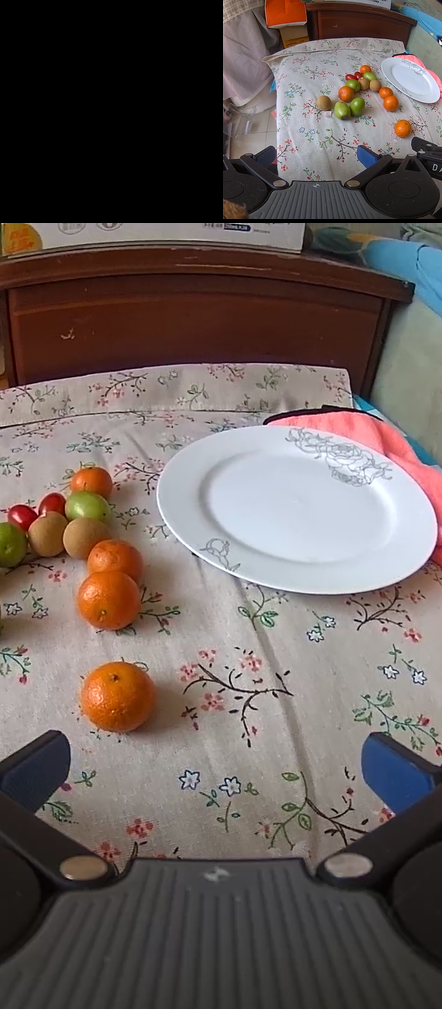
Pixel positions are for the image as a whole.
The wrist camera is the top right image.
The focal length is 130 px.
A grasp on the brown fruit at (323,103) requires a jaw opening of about 27 mm.
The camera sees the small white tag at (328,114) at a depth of 235 mm.
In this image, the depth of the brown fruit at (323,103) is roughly 228 mm.
